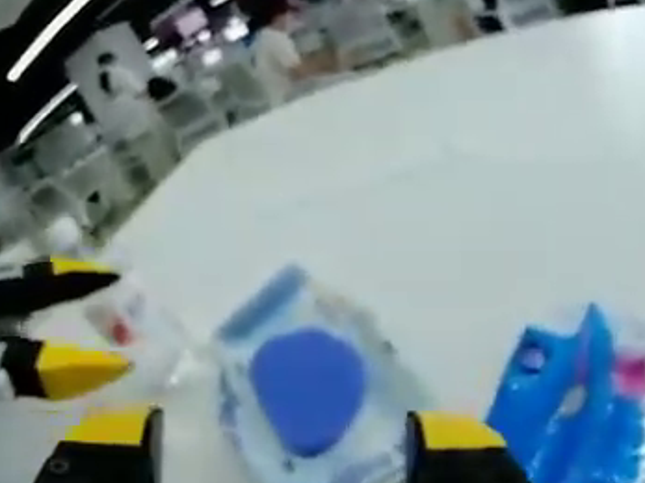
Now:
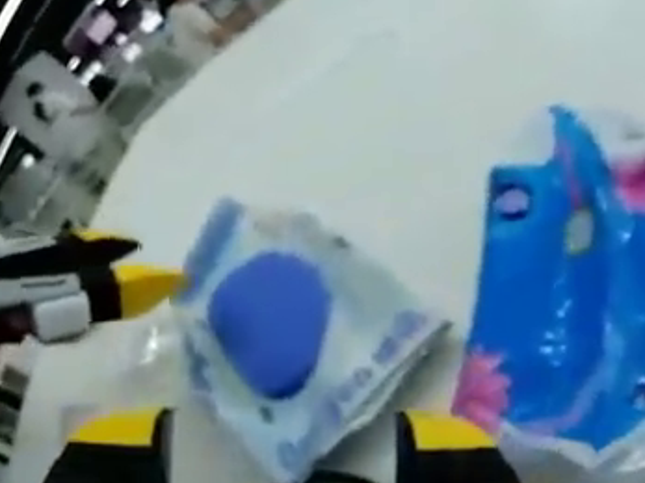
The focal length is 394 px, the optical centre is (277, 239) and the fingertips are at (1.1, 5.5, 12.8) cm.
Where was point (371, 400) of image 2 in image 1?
[386, 480]
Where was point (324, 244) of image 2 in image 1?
[375, 343]
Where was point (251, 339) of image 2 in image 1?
[286, 397]
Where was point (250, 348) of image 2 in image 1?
[283, 405]
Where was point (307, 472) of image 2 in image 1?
out of view
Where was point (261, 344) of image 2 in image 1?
[294, 405]
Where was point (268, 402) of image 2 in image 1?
[292, 455]
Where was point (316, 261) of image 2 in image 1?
[363, 354]
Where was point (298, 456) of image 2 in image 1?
out of view
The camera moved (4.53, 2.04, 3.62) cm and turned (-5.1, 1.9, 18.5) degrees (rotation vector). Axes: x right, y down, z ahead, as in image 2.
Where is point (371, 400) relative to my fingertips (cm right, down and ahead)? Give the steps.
Same point in image 1: (386, 480)
Lens distortion: too large to triangulate
Depth ≈ 14.5 cm
Right of the camera ≈ 3.8 cm
Down from the camera ≈ 6.4 cm
Offset = (right, down, depth) − fingertips = (3.8, 6.4, 14.5) − (1.1, 5.5, 12.8) = (2.7, 0.9, 1.7) cm
Between the fingers? no
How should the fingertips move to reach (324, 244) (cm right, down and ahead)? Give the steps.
Same point in image 1: (375, 343)
Lens distortion: too large to triangulate
Depth ≈ 22.5 cm
Right of the camera = (x − centre x) × depth ÷ focal length = (324 − 277) × 22.5 ÷ 394 = 2.7 cm
Down from the camera = (y − centre y) × depth ÷ focal length = (244 − 239) × 22.5 ÷ 394 = 0.3 cm
Offset = (right, down, depth) − fingertips = (2.7, 0.3, 22.5) − (1.1, 5.5, 12.8) = (1.6, -5.2, 9.7) cm
Between the fingers? no
